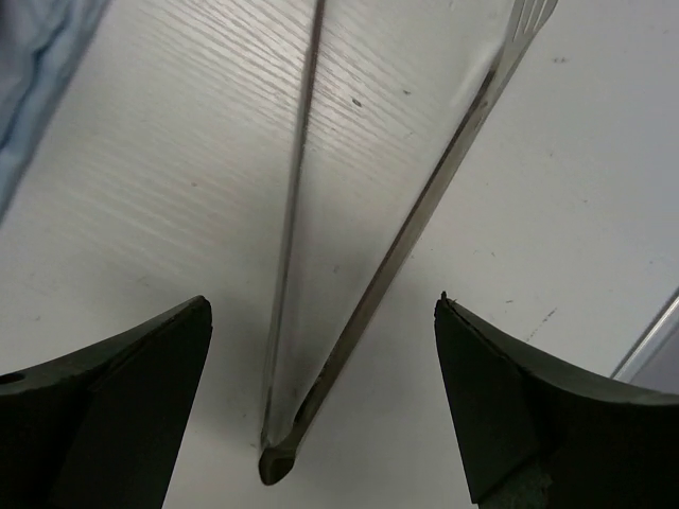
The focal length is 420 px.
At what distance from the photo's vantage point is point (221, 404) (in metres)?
0.204

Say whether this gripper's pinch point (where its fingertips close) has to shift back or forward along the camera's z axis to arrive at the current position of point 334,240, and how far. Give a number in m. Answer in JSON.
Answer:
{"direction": "forward", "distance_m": 0.039}

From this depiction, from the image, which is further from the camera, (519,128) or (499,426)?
(519,128)

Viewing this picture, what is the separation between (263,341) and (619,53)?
20.7cm

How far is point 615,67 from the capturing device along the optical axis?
183 millimetres

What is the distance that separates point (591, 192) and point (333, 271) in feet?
0.422

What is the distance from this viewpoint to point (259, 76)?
0.169 meters

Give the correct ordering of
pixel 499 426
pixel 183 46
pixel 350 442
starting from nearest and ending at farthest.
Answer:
pixel 499 426 < pixel 183 46 < pixel 350 442

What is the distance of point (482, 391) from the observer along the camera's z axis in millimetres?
101

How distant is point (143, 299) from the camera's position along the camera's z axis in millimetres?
186

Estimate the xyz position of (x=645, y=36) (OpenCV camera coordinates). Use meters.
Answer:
(0.135, -0.099, 0.182)

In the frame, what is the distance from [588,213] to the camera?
19.9 centimetres

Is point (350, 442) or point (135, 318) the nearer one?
point (135, 318)

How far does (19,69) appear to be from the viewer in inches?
6.15

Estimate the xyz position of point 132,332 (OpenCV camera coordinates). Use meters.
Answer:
(-0.054, 0.019, 0.107)

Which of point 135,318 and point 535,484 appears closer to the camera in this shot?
point 535,484

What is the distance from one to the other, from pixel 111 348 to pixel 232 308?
96mm

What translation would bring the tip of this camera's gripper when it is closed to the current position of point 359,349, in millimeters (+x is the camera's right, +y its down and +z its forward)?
(16, 27, 54)

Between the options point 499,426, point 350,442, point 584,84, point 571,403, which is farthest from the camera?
point 350,442

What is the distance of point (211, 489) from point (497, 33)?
0.258 m

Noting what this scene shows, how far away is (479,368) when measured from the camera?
10.3 centimetres

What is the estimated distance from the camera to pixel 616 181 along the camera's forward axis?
7.75 inches

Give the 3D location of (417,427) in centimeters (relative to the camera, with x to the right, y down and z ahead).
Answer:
(4.1, 8.8, 21.9)

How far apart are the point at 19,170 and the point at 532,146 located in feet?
0.718

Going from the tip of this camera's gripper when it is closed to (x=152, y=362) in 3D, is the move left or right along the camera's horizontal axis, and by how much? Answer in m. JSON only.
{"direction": "left", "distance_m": 0.040}

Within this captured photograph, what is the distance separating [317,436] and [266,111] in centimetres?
15.9

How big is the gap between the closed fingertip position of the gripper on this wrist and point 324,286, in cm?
4.5
